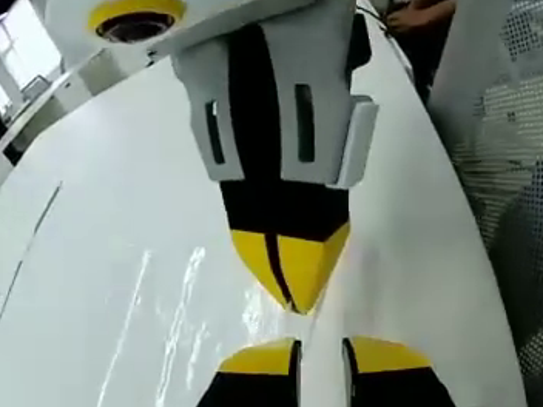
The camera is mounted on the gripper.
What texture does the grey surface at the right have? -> It has a mesh-like pattern of many small holes.
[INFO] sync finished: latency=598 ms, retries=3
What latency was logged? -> 598 ms
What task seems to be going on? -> The gripper seems to be held over a bare white table, but no clear task can be made out.
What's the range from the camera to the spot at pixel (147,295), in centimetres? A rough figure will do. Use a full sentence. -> The camera's distance to the spot at pixel (147,295) comes out to 25 centimeters.
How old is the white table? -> I can't tell its age from the photo.
